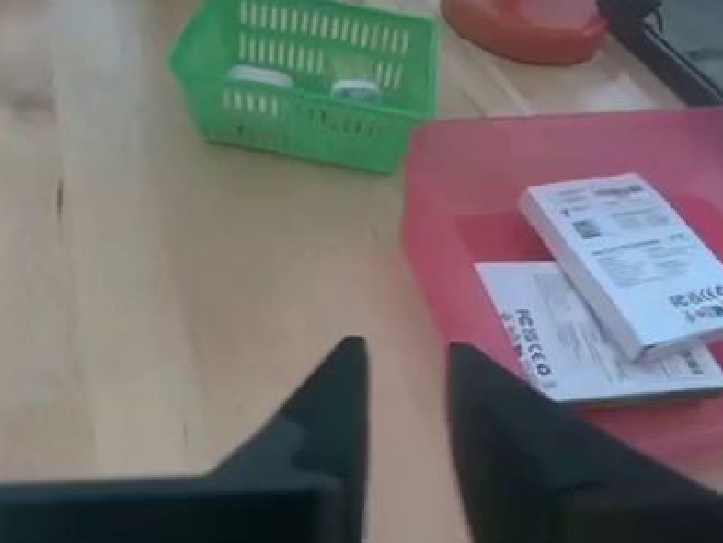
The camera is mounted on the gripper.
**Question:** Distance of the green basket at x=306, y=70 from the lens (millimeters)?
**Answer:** Around 426 millimeters.

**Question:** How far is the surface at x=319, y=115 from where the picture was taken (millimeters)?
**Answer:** Around 343 millimeters.

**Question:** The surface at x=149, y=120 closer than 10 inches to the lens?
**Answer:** No.

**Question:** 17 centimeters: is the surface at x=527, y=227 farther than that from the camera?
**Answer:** Yes.

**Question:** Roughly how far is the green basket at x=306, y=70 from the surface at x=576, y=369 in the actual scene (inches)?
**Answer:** Around 10.8 inches.

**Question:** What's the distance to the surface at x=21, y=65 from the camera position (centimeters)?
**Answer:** Around 39.8 centimeters.

